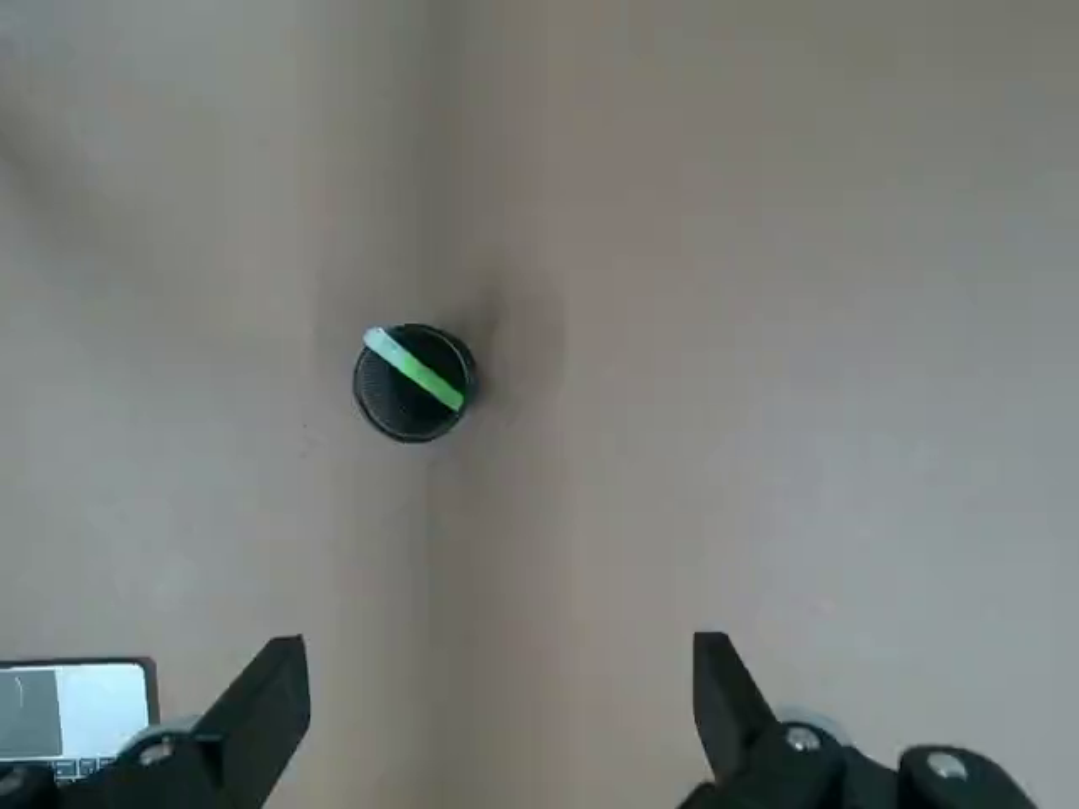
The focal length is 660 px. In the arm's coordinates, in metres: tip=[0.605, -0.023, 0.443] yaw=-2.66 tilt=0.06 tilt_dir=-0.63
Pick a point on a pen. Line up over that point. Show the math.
Pen: at (415, 366)
Going straight down, the gripper lands at: (546, 436)
Offset right in the image ≈ -0.099 m
Offset up in the image ≈ 0.064 m
Image right, in the arm's axes = (cos(yaw), sin(yaw)) = (cos(-2.66), sin(-2.66)) = (-0.886, -0.463)
Image up, in the arm's axes = (-sin(yaw), cos(yaw)) = (0.463, -0.886)
Move = offset right × image right + offset up × image up = -0.099 × (-0.886, -0.463) + 0.064 × (0.463, -0.886) = (0.117, -0.011) m
Target = tip + move = (0.605, -0.023) + (0.117, -0.011) = (0.722, -0.034) m
Distance to move = √(0.117² + (-0.011)²) = 0.118 m
Lined up before the move (within 0.02 m)? 0.118 ≥ 0.02, so no
